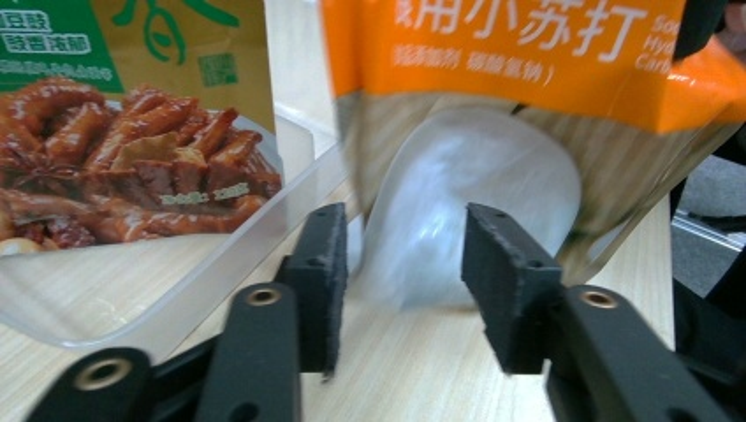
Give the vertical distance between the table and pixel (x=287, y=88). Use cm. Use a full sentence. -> Relative to the table, the height of pixel (x=287, y=88) is 1.5 centimetres.
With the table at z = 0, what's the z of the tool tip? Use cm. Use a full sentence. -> To bring its tips level with the table, the hand must descend 10.6 centimetres.
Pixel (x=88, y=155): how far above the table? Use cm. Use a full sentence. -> Measured up from the table, pixel (x=88, y=155) is at 7.0 centimetres.
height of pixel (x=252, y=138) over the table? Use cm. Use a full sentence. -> Relative to the table, the height of pixel (x=252, y=138) is 7.4 centimetres.
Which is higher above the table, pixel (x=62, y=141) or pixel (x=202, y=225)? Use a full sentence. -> The one that's higher is pixel (x=62, y=141).
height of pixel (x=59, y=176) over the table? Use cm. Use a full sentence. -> Pixel (x=59, y=176) is 5.8 centimetres above the table.
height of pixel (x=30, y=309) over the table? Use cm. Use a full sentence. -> Pixel (x=30, y=309) is 0.0 centimetres above the table.
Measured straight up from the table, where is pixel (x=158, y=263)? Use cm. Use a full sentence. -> Relative to the table, the height of pixel (x=158, y=263) is 0.0 centimetres.
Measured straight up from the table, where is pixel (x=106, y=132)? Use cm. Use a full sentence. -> Pixel (x=106, y=132) is 8.1 centimetres above the table.
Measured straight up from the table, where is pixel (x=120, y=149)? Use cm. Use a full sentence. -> Measured up from the table, pixel (x=120, y=149) is at 7.2 centimetres.
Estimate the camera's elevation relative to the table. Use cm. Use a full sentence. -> The lens's height over the table is 19.4 centimetres.
